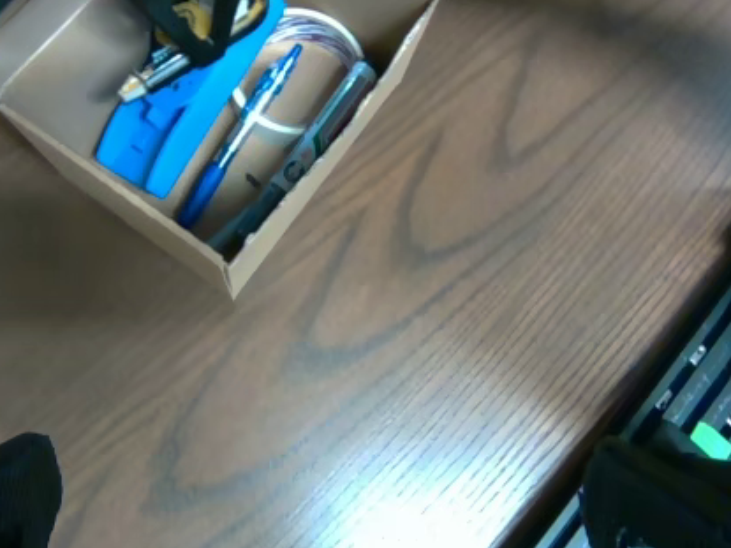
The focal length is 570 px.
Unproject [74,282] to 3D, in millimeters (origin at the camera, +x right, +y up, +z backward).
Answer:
(-179, -5, -337)

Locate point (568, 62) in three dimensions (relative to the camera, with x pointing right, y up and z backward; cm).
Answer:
(14.6, 15.4, -42.7)

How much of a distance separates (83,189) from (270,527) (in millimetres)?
233

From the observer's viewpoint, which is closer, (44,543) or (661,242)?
(44,543)

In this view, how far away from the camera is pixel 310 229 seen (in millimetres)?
369

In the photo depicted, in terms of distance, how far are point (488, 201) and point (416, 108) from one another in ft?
0.268

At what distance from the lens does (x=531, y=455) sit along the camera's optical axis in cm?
36.3

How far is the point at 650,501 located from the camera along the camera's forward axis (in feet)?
0.266

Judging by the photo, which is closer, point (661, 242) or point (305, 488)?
point (305, 488)

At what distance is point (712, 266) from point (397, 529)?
0.277m

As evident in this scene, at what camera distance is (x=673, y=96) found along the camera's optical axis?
435 mm

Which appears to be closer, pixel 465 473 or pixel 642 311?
pixel 465 473

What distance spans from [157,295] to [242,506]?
0.136 m

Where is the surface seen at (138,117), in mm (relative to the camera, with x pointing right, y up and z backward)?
(-140, 96, -338)

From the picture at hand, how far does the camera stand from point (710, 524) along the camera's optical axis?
0.070 meters

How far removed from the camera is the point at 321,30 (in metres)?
0.378

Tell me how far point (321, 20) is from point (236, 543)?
1.077 feet

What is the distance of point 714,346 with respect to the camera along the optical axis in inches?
14.83

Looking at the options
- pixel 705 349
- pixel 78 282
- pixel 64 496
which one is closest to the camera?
pixel 64 496

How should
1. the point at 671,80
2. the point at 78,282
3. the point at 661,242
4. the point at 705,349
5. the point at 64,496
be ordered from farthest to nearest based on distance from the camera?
the point at 671,80
the point at 661,242
the point at 705,349
the point at 78,282
the point at 64,496

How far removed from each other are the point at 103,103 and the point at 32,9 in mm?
75

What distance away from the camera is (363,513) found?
1.114 ft

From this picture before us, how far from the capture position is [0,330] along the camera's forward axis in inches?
12.78
